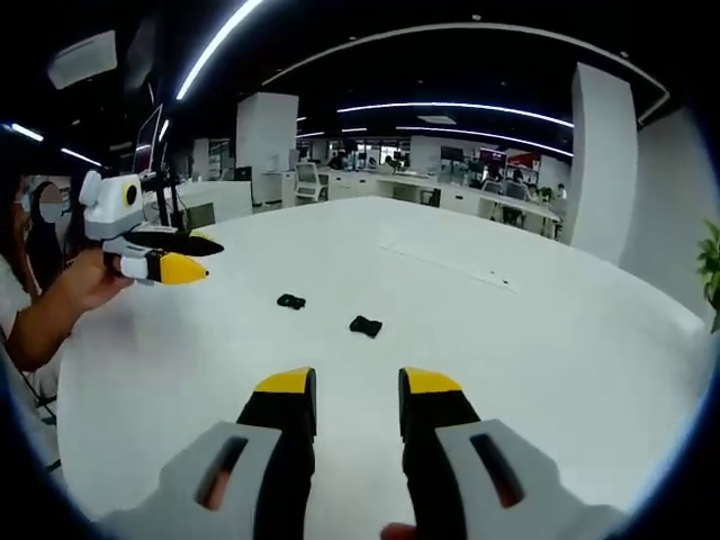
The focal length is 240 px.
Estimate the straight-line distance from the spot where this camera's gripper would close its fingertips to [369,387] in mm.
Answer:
60

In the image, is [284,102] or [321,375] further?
[284,102]

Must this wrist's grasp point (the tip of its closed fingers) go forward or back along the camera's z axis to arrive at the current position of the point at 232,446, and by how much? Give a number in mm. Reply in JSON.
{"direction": "back", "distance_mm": 79}

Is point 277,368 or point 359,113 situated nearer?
point 277,368

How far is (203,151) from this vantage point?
4.196 m

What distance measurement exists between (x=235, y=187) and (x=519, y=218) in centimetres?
437.4

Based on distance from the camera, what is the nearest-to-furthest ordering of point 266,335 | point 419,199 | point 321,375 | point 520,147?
point 321,375 < point 266,335 < point 419,199 < point 520,147

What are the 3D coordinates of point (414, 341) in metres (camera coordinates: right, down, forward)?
(0.054, 0.071, 0.224)

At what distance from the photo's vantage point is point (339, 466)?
0.364ft

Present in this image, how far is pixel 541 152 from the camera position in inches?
145.51

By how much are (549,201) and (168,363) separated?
16.543ft

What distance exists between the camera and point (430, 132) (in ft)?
15.740

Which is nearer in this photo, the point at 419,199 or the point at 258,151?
the point at 419,199

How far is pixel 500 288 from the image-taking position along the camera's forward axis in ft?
1.067

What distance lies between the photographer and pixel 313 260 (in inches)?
15.34

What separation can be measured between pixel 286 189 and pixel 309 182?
71.8cm

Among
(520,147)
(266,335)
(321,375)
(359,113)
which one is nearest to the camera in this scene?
(321,375)

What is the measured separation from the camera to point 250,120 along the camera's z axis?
381.4 centimetres

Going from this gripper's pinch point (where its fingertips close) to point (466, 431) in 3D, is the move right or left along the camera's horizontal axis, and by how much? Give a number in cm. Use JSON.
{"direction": "right", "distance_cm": 2.1}

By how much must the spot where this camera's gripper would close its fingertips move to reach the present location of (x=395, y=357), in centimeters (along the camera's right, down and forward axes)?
(2.1, 2.4, 7.7)

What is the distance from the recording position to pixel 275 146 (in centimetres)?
424.8

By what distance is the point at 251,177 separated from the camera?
4.179m

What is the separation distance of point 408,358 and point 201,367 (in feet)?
0.629

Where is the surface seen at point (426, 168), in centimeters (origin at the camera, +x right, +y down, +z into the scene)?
(156.0, -238.7, 506.3)

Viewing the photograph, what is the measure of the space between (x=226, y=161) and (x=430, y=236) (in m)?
5.927

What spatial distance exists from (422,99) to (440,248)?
4909mm

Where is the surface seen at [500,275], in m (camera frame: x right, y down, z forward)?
(0.248, 0.009, 0.371)
